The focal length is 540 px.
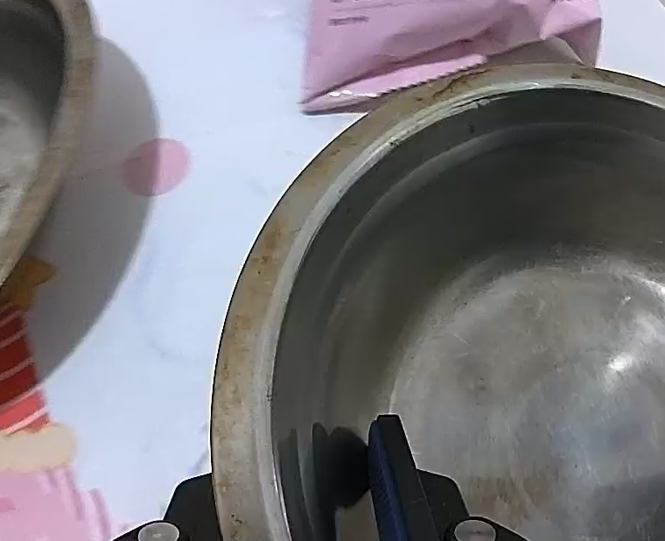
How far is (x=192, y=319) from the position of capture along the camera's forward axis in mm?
164

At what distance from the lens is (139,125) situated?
189mm

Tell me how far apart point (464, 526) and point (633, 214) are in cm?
11.6

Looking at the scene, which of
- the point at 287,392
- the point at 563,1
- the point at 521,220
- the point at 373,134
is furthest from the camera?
the point at 563,1

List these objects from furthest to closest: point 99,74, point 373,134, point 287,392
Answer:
point 99,74 > point 373,134 > point 287,392

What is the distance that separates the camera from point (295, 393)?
101 mm

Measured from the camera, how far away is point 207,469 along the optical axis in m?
0.148

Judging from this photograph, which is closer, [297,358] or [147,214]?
[297,358]

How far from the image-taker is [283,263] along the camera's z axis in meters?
0.102

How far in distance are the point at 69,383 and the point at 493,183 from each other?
141mm

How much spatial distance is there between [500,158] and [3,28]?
0.191 metres

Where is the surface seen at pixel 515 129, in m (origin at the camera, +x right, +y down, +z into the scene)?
(0.047, -0.037, 0.131)

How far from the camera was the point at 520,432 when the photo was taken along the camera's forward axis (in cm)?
13.7

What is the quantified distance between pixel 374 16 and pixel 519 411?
129 mm

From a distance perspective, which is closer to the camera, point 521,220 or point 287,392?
point 287,392

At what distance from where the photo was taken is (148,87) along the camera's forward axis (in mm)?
196

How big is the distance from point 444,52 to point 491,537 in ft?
0.528

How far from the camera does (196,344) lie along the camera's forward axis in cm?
16.1

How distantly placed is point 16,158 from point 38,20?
0.182 ft

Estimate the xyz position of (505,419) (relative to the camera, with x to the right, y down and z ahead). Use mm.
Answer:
(47, 40, 138)

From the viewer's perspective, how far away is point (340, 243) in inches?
4.57

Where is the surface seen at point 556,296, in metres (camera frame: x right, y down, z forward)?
(0.068, 0.007, 0.153)
